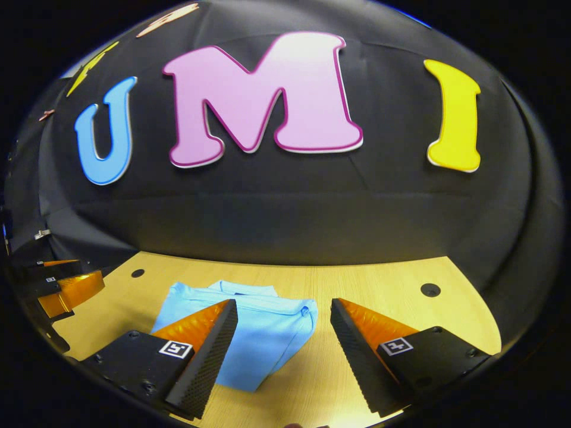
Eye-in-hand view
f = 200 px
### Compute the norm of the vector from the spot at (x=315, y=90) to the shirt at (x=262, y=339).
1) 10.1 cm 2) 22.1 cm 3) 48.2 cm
3) 48.2 cm

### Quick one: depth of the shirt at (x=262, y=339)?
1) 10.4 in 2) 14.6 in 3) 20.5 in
1) 10.4 in

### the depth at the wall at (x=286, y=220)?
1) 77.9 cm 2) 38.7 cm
2) 38.7 cm

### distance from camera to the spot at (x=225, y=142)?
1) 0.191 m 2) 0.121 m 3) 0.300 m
3) 0.300 m

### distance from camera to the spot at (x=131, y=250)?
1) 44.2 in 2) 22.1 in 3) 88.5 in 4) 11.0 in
2) 22.1 in

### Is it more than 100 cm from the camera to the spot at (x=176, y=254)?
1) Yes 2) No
2) No

